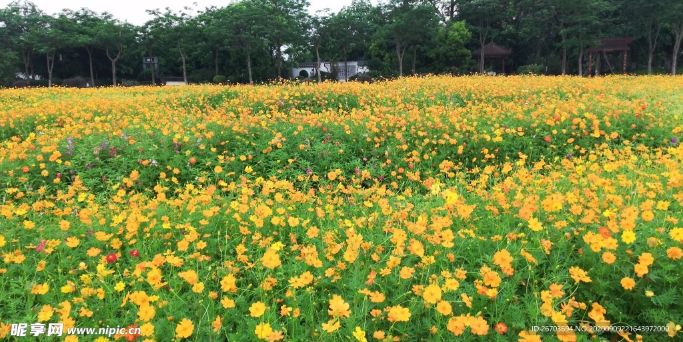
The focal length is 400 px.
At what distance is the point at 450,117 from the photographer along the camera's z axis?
199 inches

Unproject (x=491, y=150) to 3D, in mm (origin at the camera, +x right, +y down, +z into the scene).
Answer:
(1606, -217, 4320)

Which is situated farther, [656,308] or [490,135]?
[490,135]

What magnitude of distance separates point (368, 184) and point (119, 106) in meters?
5.79

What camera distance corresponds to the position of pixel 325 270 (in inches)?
74.7

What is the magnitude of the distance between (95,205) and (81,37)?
2590cm

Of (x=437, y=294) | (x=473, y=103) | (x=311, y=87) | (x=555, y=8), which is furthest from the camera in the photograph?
(x=555, y=8)

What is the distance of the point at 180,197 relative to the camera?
9.55ft

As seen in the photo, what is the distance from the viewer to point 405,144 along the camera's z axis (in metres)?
4.25

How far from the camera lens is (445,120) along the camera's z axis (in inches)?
193

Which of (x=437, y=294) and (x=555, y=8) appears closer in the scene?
(x=437, y=294)

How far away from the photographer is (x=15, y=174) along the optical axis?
3764 mm

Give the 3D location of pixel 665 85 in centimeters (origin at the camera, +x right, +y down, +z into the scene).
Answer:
(878, -232, 1096)

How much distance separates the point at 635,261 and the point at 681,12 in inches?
994

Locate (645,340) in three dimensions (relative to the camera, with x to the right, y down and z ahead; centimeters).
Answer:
(116, 65, 154)

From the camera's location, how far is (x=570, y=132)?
462cm

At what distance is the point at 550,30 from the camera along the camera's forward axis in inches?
1066

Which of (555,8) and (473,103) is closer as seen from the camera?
(473,103)

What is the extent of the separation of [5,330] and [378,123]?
12.6 feet

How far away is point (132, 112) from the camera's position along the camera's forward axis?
23.1ft

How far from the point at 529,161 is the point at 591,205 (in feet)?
7.52

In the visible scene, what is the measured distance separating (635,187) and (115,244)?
296cm

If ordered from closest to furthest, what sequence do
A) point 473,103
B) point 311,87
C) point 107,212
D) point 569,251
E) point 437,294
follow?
point 437,294 → point 569,251 → point 107,212 → point 473,103 → point 311,87
